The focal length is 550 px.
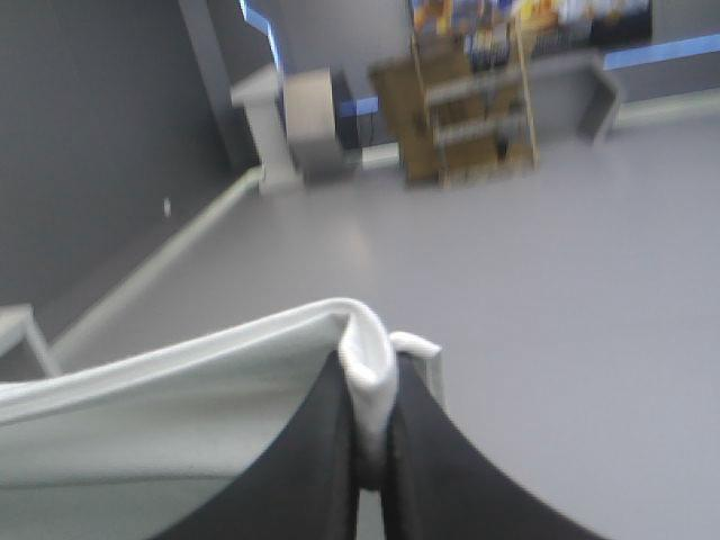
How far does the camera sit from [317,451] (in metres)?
0.079

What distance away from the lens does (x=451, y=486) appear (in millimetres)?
70

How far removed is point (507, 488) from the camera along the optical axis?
7.0 cm

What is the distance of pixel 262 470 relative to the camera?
7.5 cm

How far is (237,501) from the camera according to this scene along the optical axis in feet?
0.220

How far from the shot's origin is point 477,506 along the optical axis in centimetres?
6.5

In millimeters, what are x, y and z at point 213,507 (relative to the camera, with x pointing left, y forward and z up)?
(17, 66, -31)

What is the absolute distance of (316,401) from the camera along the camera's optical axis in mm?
95

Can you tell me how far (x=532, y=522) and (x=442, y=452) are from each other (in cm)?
1.9

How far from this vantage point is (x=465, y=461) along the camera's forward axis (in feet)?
0.251

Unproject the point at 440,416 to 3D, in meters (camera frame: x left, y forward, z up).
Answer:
(-0.013, 0.089, -0.028)

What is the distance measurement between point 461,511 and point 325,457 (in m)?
0.021
